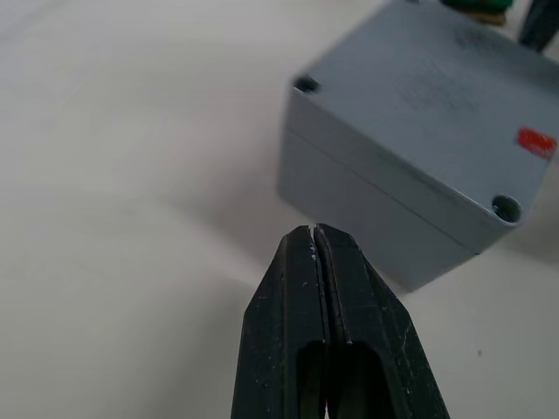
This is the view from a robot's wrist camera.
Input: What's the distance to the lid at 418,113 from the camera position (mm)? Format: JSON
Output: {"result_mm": 100}
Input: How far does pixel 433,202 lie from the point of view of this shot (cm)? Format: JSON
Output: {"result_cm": 9.5}
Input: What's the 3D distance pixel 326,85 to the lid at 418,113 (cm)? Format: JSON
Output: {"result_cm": 2.8}
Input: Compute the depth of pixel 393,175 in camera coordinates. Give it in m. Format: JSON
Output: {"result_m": 0.096}
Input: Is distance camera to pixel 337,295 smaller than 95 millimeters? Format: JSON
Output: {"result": true}
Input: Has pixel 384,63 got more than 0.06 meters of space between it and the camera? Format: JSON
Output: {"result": true}
